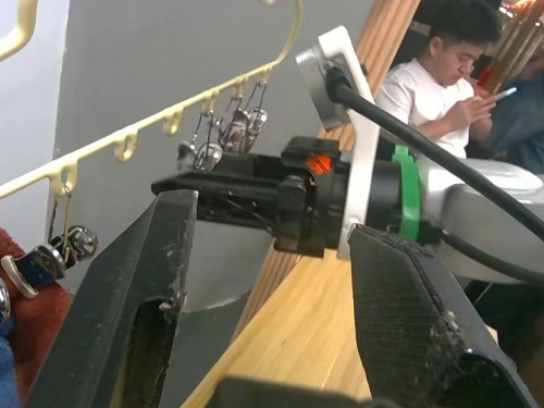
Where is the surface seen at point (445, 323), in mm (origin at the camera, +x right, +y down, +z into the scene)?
(28, 19, 70)

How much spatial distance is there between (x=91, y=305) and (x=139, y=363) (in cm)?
1.1

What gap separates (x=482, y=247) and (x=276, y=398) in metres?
0.191

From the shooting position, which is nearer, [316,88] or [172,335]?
[172,335]

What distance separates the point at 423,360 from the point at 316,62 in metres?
0.143

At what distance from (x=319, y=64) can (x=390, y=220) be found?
82 millimetres

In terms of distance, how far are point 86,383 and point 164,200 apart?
44 mm

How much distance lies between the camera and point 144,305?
6.2 centimetres

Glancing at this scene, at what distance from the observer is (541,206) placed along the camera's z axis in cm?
20.0

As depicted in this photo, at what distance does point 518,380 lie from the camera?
0.223 feet

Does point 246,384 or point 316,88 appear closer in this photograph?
point 246,384

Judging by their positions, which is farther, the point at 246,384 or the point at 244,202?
the point at 244,202

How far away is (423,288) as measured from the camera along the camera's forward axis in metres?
0.076

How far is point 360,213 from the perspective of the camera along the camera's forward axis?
207 millimetres

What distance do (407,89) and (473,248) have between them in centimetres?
96.9

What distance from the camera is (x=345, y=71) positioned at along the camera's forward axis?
0.187 m

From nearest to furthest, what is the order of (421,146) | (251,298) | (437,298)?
(437,298)
(421,146)
(251,298)

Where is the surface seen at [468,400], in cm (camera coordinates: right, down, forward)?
(2.8, 2.8, 6.3)

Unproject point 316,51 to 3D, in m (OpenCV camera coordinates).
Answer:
(0.018, -0.065, 0.183)

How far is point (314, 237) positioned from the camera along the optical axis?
0.212 meters

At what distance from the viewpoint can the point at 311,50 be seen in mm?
187

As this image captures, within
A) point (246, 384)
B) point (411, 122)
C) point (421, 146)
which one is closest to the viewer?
point (246, 384)

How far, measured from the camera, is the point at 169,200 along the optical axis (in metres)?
0.089
